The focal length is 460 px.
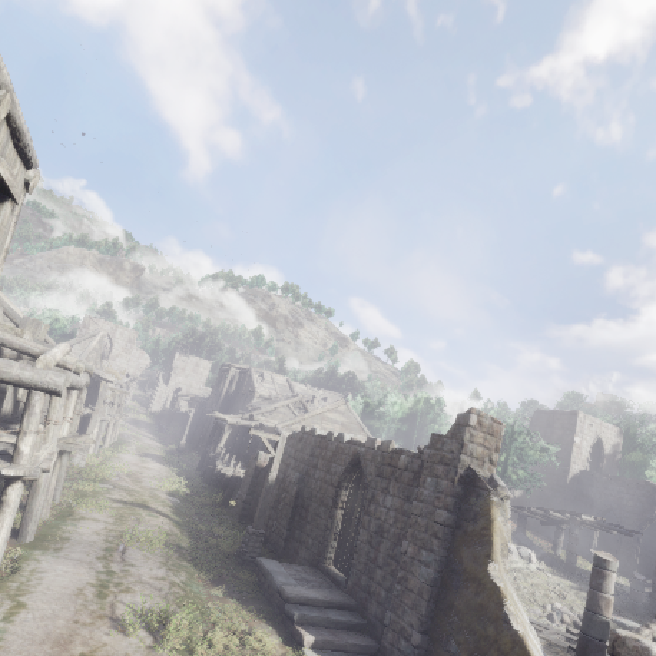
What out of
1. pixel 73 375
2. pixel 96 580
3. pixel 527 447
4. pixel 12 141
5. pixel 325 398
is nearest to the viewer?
pixel 12 141

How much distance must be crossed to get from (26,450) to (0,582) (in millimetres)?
2933

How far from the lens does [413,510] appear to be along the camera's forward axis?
1218 cm

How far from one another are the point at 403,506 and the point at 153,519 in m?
10.7

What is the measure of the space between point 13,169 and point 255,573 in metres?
13.5

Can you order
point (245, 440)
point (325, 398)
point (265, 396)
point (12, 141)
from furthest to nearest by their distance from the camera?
point (325, 398) > point (265, 396) > point (245, 440) > point (12, 141)

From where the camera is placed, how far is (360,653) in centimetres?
1156

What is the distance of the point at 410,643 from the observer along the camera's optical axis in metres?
10.6

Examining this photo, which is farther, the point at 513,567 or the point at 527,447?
the point at 527,447

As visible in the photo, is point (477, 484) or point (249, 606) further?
point (249, 606)

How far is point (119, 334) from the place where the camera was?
2057 inches

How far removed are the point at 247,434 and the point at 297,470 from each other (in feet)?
53.1

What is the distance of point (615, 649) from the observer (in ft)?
23.0

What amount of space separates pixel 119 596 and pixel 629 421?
4409 cm

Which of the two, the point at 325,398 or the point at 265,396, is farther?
the point at 325,398

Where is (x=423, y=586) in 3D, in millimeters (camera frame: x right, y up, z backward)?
(2327, -6389, -10953)

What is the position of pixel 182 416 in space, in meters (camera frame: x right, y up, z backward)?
(-23.10, -14.28, -71.17)

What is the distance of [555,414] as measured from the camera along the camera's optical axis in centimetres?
3888

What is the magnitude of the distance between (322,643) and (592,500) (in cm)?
3145

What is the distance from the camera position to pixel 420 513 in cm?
1194

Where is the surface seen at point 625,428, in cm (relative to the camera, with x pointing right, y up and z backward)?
(2659, -927, -4149)

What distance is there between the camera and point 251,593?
44.3ft

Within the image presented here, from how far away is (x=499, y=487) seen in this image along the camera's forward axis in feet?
35.4
